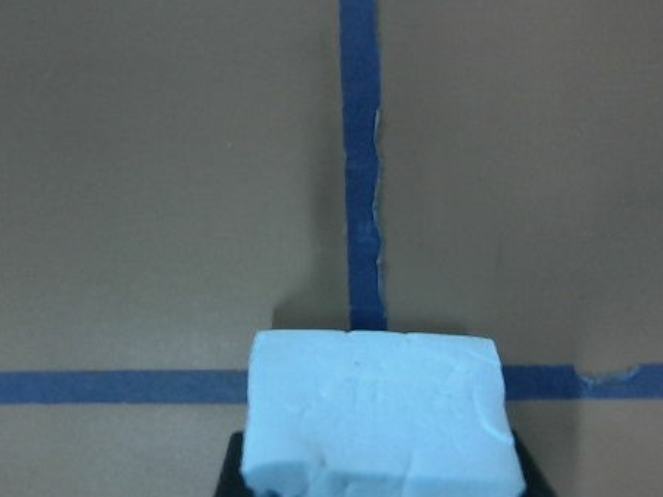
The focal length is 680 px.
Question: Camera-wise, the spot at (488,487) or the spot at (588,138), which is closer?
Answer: spot at (488,487)

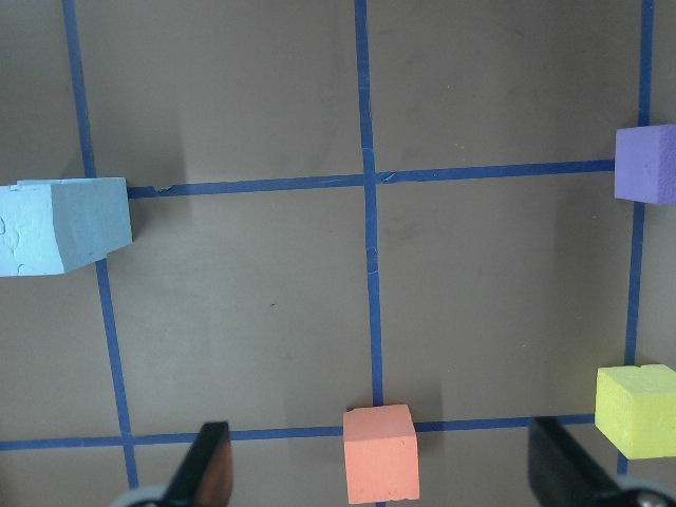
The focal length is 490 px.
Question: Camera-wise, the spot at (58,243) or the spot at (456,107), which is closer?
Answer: spot at (58,243)

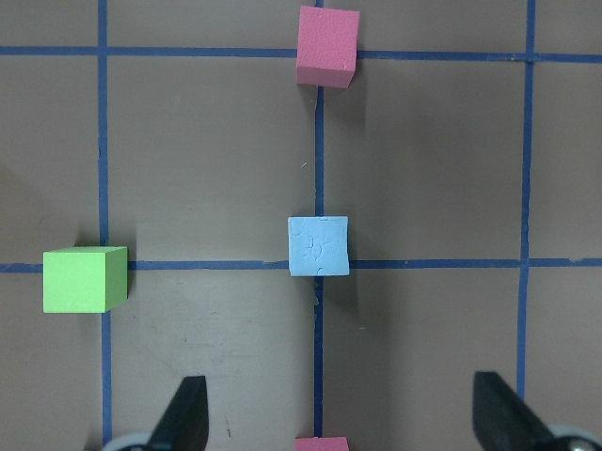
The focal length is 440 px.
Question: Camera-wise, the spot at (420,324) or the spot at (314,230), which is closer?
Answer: spot at (314,230)

